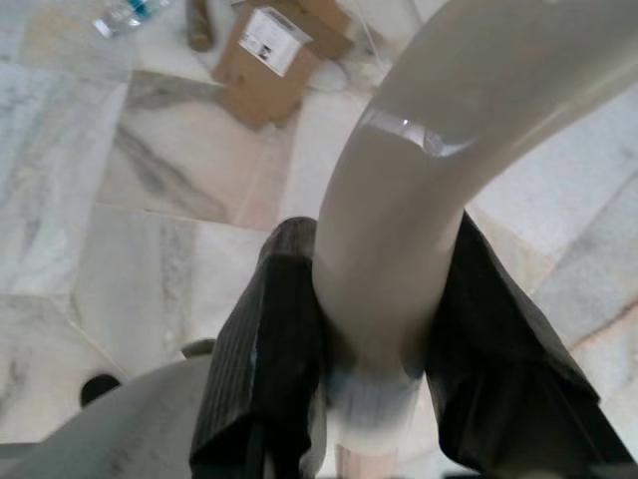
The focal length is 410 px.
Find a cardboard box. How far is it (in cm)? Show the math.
Position in the image: (274, 50)
Endpoints: (238, 19), (308, 79)
Span in the image = √((308 − 238)² + (79 − 19)²) = 92 px
Physical span ≈ 15.7 cm
Distance from the camera = focal length × physical span ÷ span in the image = 410 × 15.7 ÷ 92 = 70.0 cm
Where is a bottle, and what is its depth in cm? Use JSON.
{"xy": [125, 16], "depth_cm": 75.5}
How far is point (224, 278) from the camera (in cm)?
68.1
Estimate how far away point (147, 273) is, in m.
0.687
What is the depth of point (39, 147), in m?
0.734
